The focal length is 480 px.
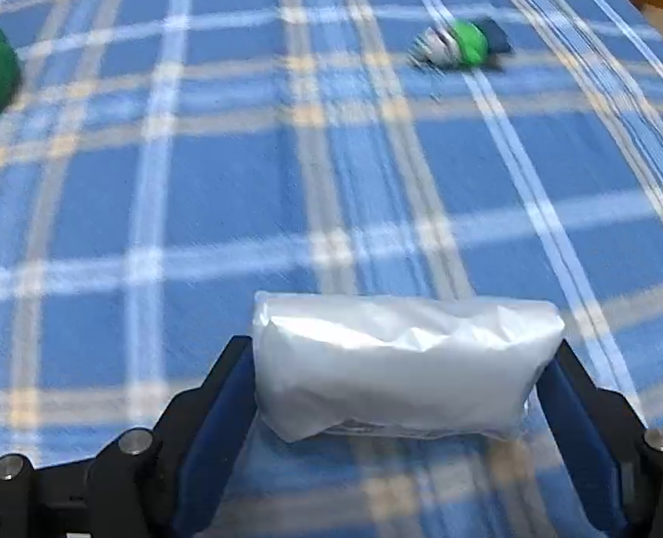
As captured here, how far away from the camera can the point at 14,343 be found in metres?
0.14

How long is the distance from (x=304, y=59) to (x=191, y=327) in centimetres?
14.1

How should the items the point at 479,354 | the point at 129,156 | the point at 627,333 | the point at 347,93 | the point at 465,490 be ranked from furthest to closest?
1. the point at 347,93
2. the point at 129,156
3. the point at 627,333
4. the point at 465,490
5. the point at 479,354

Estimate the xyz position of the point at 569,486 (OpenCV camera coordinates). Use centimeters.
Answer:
(7.1, 7.1, 12.7)

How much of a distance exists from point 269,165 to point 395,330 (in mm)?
108

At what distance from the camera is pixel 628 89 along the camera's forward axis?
22.8 centimetres

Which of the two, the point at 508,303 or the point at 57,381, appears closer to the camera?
the point at 508,303

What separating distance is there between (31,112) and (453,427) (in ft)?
0.74

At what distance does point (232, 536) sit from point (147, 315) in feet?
0.24

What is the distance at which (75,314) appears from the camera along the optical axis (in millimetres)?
150

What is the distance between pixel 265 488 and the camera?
12.8 cm

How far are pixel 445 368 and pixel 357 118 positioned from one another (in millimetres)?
133

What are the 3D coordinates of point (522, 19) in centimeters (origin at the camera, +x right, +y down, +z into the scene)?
(11.7, -15.6, 25.6)

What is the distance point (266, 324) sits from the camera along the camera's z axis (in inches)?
3.90

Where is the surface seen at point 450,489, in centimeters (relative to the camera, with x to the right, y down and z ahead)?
(3.3, 6.6, 12.9)

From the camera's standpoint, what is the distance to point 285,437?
115 mm

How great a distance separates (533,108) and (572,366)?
16.0 centimetres

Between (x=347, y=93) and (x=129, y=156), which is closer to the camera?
(x=129, y=156)

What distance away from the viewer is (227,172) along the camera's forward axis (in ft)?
0.60

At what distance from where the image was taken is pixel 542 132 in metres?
0.20

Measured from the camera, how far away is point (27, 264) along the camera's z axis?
0.16 metres

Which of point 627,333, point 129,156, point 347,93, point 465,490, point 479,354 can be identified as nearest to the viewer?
point 479,354

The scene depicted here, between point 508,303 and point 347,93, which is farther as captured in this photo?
point 347,93
